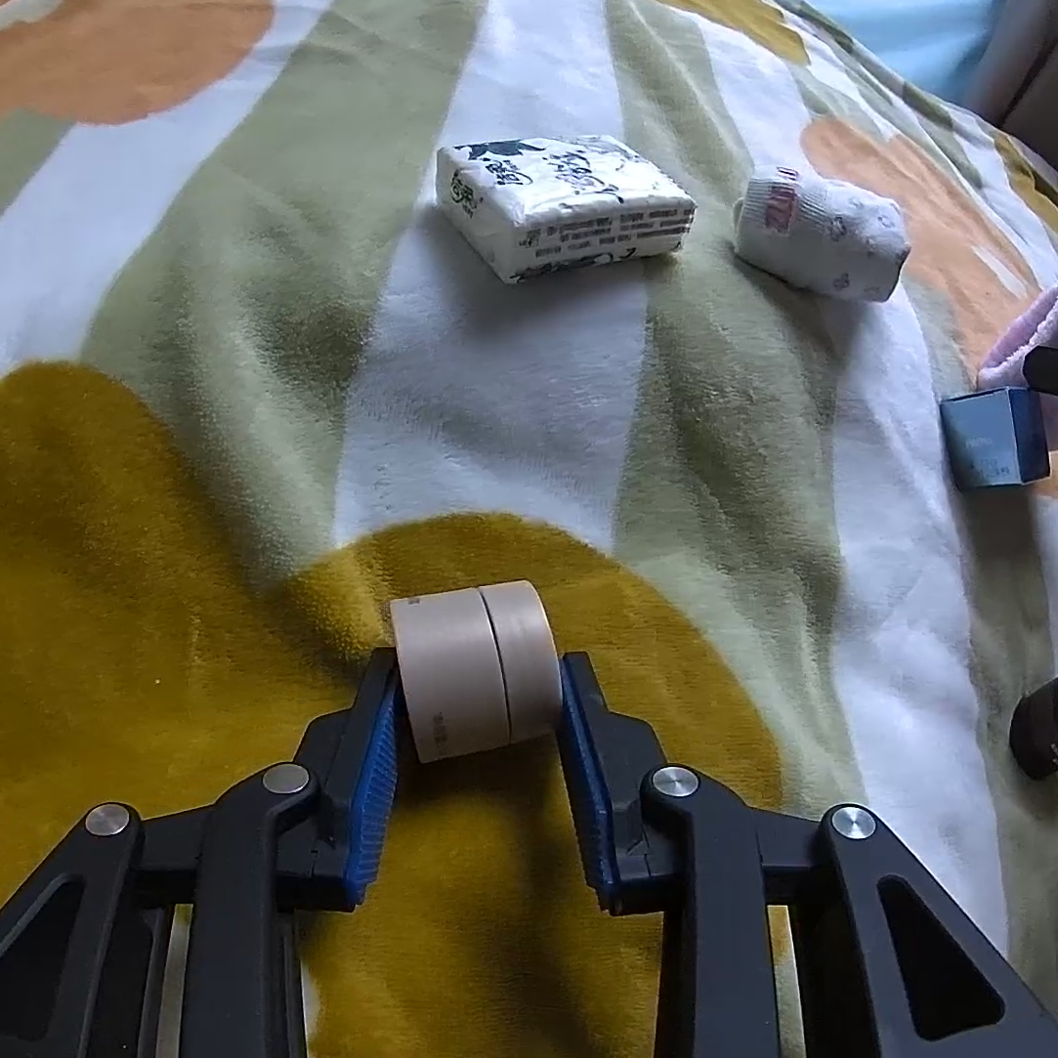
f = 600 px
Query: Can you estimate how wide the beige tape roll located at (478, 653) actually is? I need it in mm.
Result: 28 millimetres.
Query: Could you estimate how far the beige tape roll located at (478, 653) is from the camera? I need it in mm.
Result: 106 millimetres.
